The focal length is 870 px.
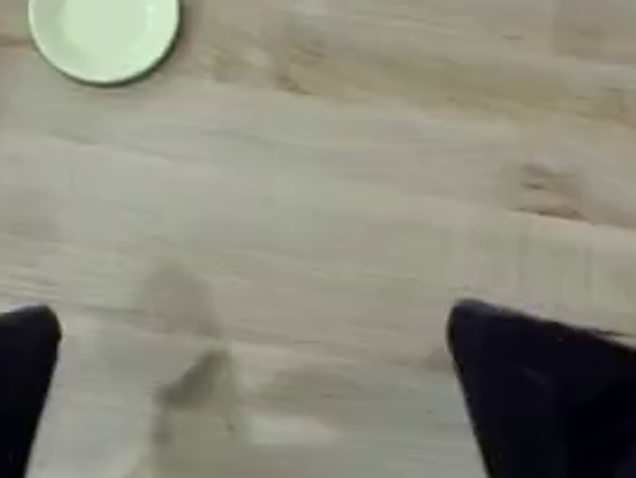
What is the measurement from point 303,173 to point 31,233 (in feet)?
0.480

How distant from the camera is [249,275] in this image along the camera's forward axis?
1.475 ft

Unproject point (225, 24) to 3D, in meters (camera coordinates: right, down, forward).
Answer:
(-0.051, -0.117, 0.473)

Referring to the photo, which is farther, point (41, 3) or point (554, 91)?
point (554, 91)

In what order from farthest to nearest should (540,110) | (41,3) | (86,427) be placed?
(540,110) > (41,3) > (86,427)

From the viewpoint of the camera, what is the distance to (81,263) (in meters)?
0.441

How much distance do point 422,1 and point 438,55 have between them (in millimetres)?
33

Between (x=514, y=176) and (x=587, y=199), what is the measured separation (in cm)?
4.1

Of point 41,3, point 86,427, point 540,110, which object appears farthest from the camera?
point 540,110

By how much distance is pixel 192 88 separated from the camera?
0.465 m

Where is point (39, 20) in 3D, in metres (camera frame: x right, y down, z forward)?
(-0.148, -0.116, 0.452)

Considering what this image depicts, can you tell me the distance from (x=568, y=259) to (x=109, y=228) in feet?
0.795

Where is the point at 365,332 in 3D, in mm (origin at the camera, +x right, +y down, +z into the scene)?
(24, 49, 451)

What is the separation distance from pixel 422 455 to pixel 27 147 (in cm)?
26.0

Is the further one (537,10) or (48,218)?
(537,10)

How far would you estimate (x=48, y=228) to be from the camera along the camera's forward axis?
1.451 ft

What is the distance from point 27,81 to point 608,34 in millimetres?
319

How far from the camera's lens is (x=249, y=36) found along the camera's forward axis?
1.554 feet

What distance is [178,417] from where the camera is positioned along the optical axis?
432mm

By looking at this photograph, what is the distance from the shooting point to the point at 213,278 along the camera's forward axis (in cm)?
44.7

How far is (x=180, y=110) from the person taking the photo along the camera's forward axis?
462mm

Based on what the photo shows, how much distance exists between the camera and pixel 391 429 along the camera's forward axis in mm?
443
